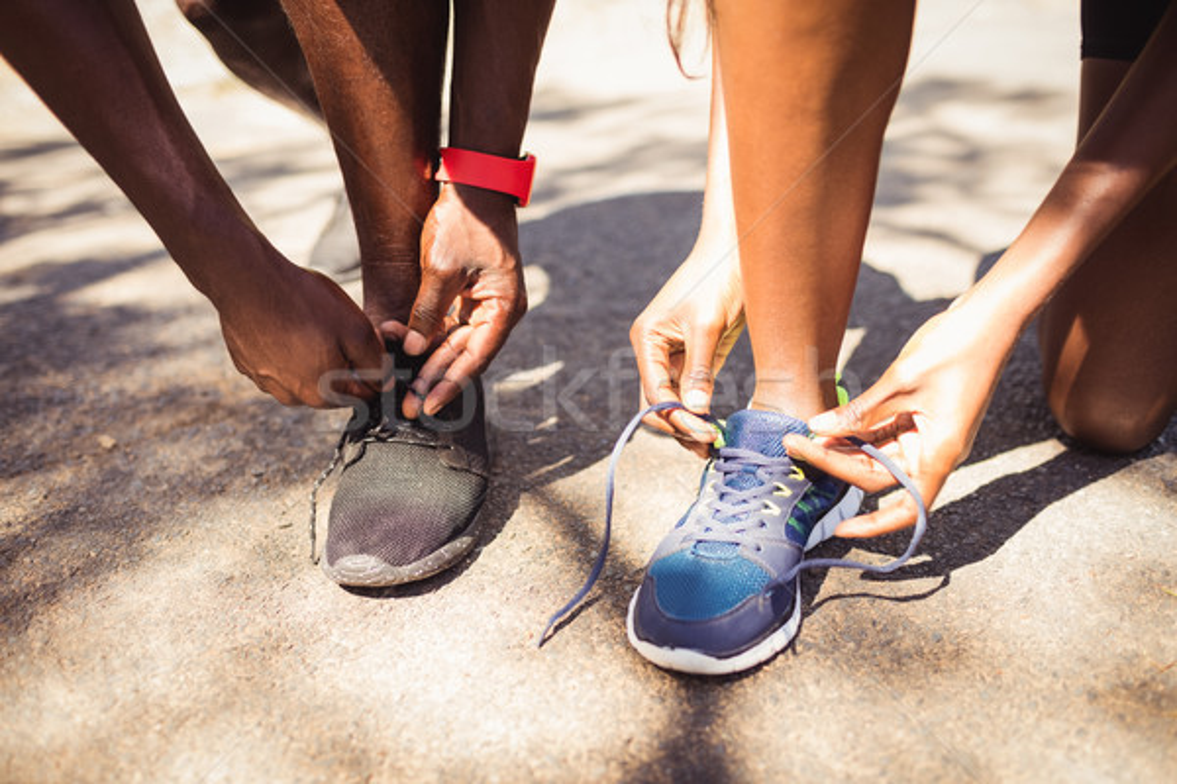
From the shoe tongue @ (748, 479) to the blue sneaker @ (738, 553) it is 2 inches.
The red watch lies at roughly 31 inches from the camera.
Of point (524, 410) and the shoe tongue @ (748, 479), the camera is closer to the shoe tongue @ (748, 479).
The dark gray sneaker @ (407, 492) sits 29 inches from the camera.
Between the red watch @ (489, 171) and the dark gray sneaker @ (407, 492), the distance is 10 inches.
The segment joining point (497, 122) and point (399, 647) has a length of 15 inches.
The z-distance from the camera to the blue sneaker @ (738, 553) is 27 inches.
